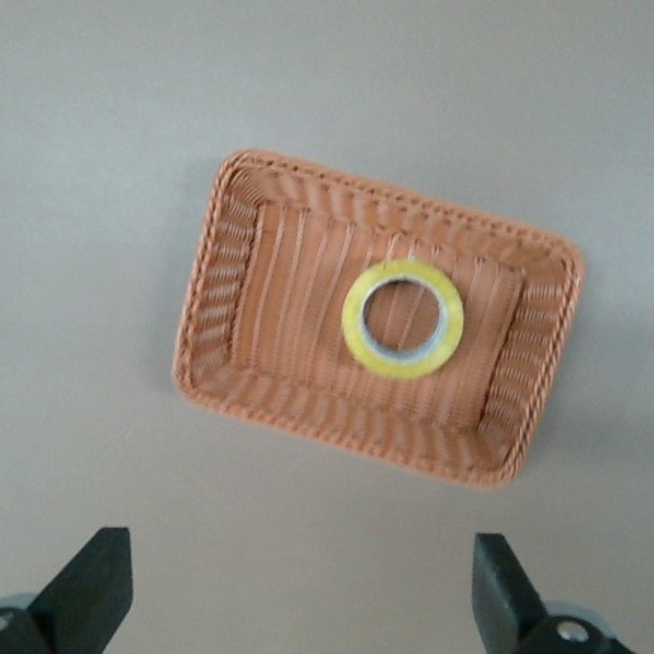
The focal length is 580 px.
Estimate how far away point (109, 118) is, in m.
0.579
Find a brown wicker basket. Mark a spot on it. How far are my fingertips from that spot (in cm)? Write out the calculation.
Where the fingertips would meet: pixel (303, 565), depth ≈ 16.4 cm
Brown wicker basket: pixel (293, 232), depth ≈ 58.5 cm
Ahead = object depth − fingertip depth = 58.5 − 16.4 = 42.1 cm
Right of the fingertips ≈ -3.6 cm
Down from the fingertips ≈ -17.5 cm
Straight-line distance = √(ahead² + right² + down²) = √(42.1² + (-3.6)² + (-17.5)²) = 45.7 cm
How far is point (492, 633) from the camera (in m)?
0.131
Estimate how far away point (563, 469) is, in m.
0.610
